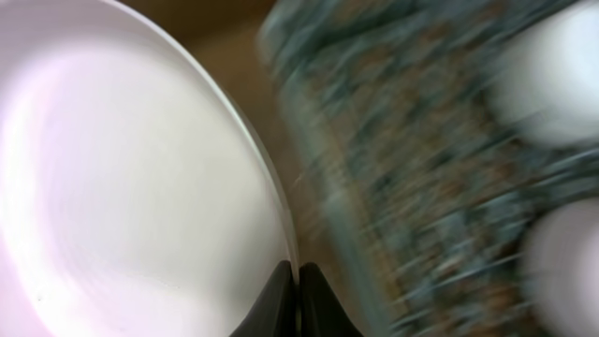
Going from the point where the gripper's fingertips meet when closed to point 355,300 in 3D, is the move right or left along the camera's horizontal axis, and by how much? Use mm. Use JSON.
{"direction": "right", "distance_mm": 56}

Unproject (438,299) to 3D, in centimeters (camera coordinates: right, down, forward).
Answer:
(12.9, 12.0, 27.4)

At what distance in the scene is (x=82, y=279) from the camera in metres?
0.129

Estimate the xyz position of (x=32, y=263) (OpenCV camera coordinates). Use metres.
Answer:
(-0.113, 0.041, 0.128)

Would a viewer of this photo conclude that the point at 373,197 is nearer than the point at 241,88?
Yes

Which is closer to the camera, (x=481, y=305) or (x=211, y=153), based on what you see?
(x=211, y=153)

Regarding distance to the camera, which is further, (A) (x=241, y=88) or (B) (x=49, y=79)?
(A) (x=241, y=88)

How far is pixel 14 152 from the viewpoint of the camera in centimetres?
12.2

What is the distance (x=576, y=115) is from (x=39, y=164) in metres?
0.349

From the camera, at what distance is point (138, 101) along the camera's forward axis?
0.357 feet

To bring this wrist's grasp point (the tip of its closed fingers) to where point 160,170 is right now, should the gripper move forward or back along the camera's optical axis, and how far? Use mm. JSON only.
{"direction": "forward", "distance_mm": 19}

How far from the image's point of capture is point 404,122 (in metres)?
0.303

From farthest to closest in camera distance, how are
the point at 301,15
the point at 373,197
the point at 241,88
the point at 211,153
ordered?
1. the point at 241,88
2. the point at 373,197
3. the point at 301,15
4. the point at 211,153

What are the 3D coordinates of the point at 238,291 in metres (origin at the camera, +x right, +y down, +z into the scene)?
(-0.022, 0.046, 0.112)

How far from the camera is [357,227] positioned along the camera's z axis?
0.962ft

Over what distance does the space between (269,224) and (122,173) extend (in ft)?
0.203

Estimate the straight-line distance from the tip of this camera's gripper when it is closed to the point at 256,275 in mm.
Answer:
21

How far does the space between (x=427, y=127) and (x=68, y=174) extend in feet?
0.943

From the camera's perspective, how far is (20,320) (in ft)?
0.423

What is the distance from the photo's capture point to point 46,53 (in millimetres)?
107

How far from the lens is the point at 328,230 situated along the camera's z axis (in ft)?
0.989

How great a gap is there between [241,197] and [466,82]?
286mm

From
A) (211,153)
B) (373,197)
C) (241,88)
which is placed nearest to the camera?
(211,153)

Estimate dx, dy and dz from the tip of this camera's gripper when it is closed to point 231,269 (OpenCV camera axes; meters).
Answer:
(-0.024, 0.003, 0.017)

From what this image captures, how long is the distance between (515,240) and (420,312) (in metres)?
0.108

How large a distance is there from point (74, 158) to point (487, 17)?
0.366m

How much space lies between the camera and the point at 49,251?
0.128m
